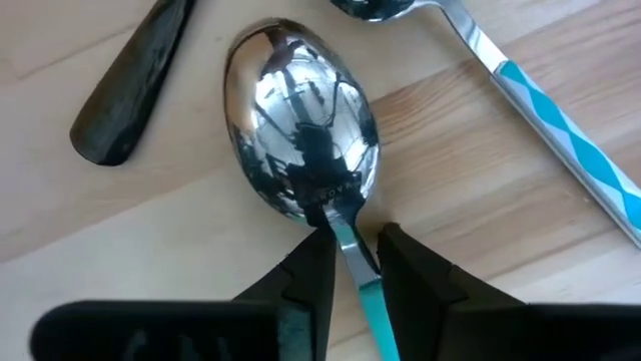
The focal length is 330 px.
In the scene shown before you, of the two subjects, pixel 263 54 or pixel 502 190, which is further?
pixel 502 190

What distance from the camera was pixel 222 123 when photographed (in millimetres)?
88

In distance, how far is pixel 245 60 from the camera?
0.255 ft

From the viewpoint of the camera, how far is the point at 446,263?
0.246 ft

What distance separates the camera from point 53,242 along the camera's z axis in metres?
0.10

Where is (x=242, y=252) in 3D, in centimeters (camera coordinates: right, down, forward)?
(-2.5, 2.2, 10.1)

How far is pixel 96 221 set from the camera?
9.4 cm

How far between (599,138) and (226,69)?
0.11m

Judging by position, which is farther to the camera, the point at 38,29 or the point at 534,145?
the point at 534,145

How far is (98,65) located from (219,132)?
3.3cm

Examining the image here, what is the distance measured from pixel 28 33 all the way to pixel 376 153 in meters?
0.09

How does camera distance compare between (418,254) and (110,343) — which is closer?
(110,343)

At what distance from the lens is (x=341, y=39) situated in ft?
0.27

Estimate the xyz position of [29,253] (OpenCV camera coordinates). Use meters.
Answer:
(-0.087, 0.021, 0.095)

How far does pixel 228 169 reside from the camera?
0.303 feet

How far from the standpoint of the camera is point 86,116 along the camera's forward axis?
8.3 centimetres

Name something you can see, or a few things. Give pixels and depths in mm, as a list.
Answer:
- teal handle (376,311): 106 mm
- silver bowl (300,131): 79 mm

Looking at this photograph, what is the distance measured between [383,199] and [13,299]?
4.65 inches
